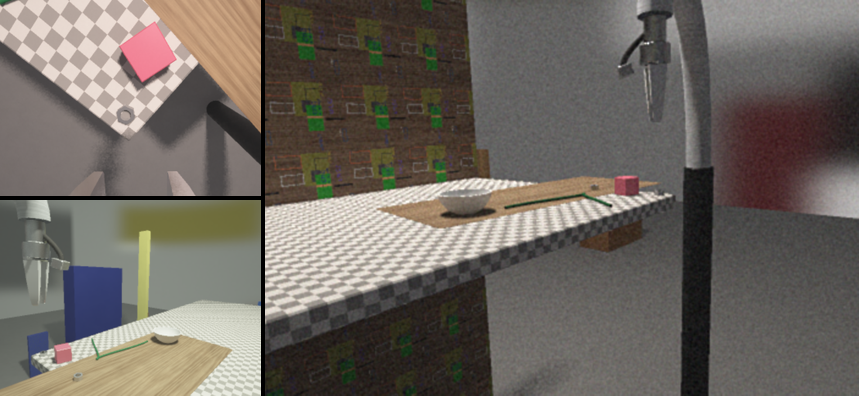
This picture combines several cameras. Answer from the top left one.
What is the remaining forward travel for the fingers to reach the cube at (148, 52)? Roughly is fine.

12 centimeters

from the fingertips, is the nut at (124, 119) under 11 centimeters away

No

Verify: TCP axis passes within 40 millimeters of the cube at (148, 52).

No

